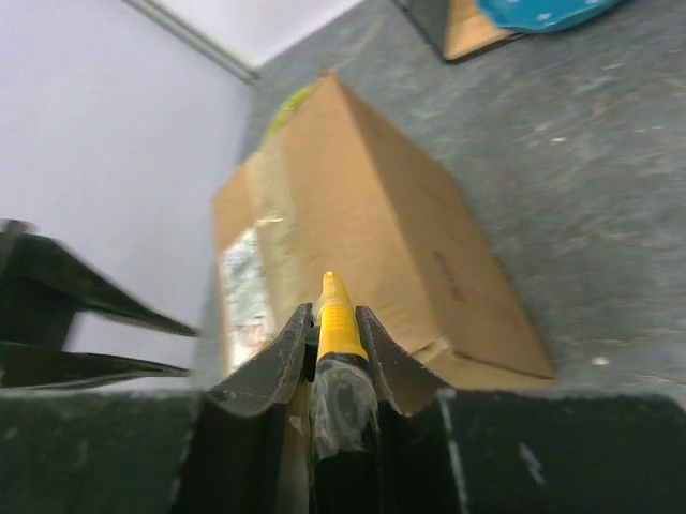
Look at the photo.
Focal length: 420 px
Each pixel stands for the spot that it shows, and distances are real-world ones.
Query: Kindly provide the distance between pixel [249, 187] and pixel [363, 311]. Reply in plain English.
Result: distance from pixel [249, 187] to pixel [363, 311] is roughly 10.8 in
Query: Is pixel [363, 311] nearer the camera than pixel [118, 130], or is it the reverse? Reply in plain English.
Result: For pixel [363, 311] versus pixel [118, 130], closer to the camera is pixel [363, 311].
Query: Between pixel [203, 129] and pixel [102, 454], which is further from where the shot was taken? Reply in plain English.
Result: Looking at pixel [102, 454] and pixel [203, 129], the one further back is pixel [203, 129].
